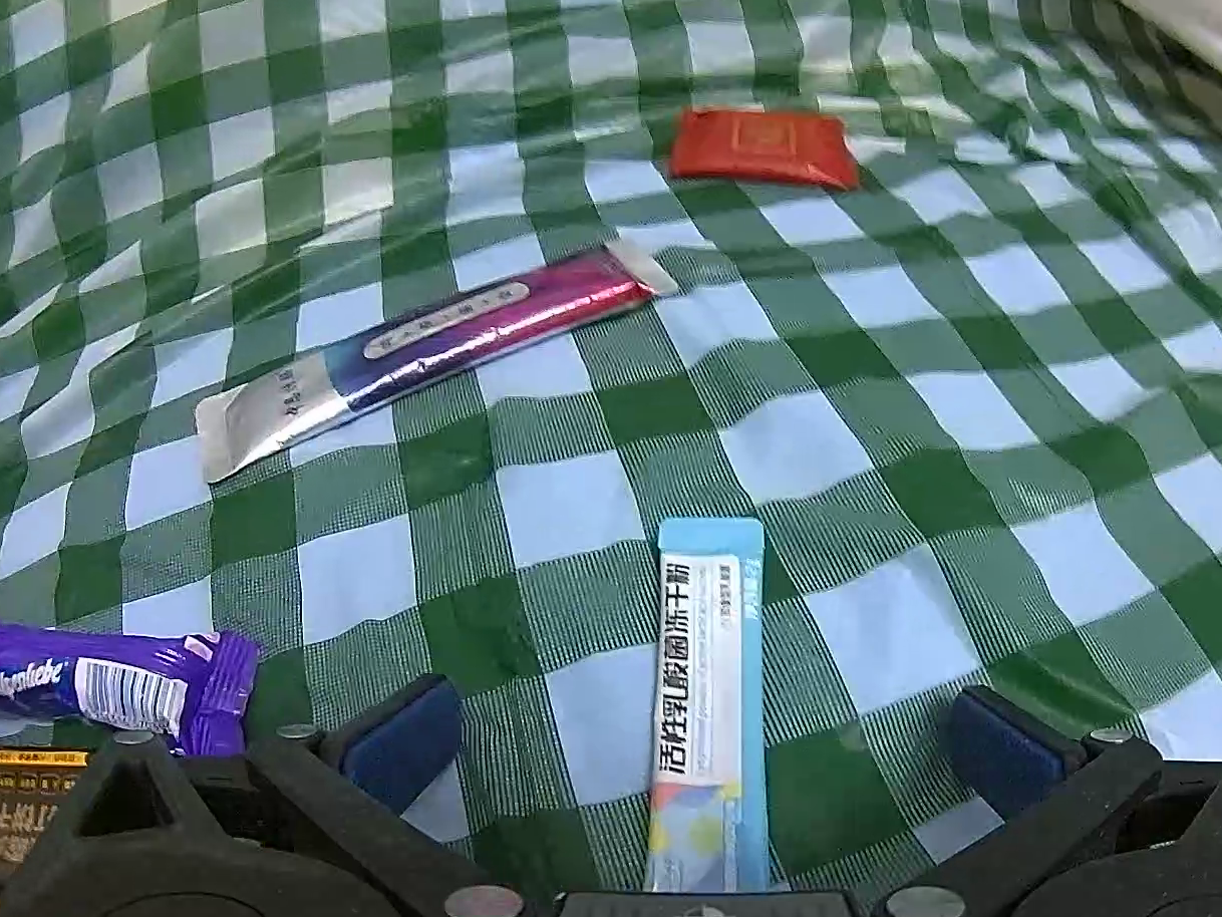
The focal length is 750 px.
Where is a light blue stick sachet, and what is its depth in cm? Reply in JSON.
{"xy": [709, 703], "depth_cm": 14.2}
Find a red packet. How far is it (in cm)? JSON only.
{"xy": [765, 146], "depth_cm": 29.9}
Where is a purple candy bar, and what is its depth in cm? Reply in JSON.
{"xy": [102, 683], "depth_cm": 13.0}
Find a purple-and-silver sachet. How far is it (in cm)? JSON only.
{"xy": [433, 362], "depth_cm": 20.8}
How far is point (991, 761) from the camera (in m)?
0.110
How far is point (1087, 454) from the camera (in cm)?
19.2
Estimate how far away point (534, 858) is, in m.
0.122
